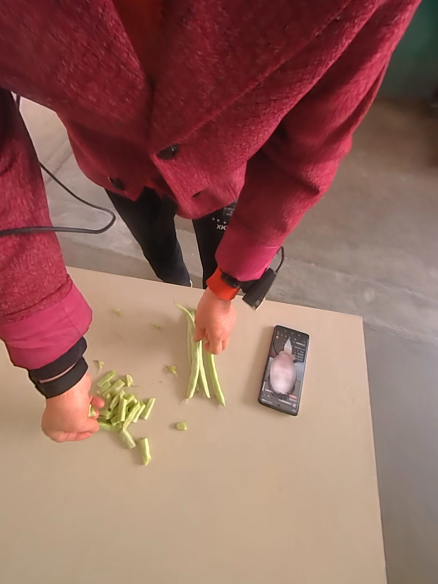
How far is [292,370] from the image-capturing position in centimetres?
47.0

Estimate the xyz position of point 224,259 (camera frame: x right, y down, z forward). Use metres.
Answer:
(0.009, -0.051, 0.373)

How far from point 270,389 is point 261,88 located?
1.454 feet

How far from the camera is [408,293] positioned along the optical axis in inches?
46.92

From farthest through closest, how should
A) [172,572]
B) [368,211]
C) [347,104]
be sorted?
[368,211], [172,572], [347,104]

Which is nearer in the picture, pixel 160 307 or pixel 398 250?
pixel 160 307

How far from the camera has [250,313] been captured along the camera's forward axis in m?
0.55

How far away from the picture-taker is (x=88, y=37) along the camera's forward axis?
0.13 metres

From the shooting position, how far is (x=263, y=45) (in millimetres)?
146

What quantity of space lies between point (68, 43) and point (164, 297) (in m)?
0.45

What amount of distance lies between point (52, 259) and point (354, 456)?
56.6cm

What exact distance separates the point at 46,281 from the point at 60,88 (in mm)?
190

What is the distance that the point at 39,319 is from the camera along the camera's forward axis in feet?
0.89

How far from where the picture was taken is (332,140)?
24.8 centimetres

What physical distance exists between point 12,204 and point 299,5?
0.891 feet

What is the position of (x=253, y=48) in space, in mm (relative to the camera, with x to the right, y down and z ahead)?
(21, -150, 148)

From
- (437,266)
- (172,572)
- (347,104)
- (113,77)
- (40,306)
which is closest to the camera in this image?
(113,77)

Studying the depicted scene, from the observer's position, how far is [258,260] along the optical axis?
1.170 feet

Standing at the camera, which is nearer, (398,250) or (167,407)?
(167,407)

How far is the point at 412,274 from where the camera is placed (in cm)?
121.0

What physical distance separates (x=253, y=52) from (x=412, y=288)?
1.40 m

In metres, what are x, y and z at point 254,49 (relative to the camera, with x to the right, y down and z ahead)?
(0.022, -0.150, 0.148)

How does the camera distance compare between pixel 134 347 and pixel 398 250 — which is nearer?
pixel 134 347
